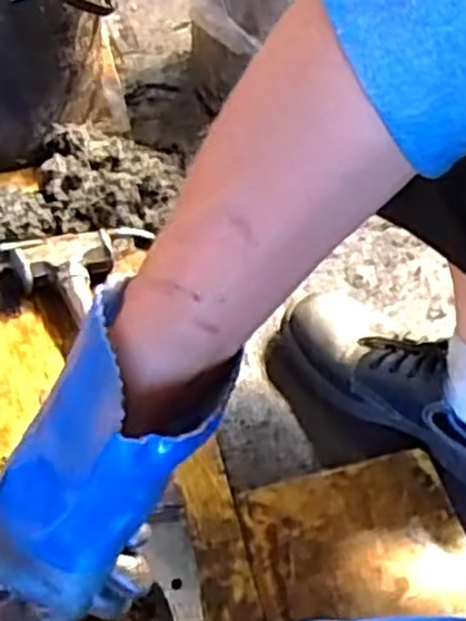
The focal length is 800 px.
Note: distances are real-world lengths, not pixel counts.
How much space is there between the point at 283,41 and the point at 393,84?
0.049 meters

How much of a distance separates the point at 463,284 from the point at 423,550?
0.228m

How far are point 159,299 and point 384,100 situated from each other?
0.123 meters

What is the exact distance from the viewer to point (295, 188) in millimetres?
311

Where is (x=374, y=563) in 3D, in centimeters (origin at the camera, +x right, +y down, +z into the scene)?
(11.6, 20.6, 67.4)

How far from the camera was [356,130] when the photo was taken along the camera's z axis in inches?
11.74

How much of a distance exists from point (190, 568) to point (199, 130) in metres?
0.585

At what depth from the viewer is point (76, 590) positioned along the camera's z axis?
39.0 cm

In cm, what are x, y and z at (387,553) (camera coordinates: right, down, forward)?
(12.8, 19.9, 68.0)

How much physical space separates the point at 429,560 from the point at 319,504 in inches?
3.91

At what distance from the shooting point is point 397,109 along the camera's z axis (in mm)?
287

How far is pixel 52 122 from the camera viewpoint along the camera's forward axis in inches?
36.40

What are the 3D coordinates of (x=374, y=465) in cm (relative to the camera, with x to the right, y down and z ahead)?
(12.5, 13.6, 72.1)

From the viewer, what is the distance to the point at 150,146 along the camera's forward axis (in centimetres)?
93.7

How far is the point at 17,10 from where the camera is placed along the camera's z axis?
0.799m

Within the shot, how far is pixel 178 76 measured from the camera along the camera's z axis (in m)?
1.090

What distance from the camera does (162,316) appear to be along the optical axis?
33.7 centimetres
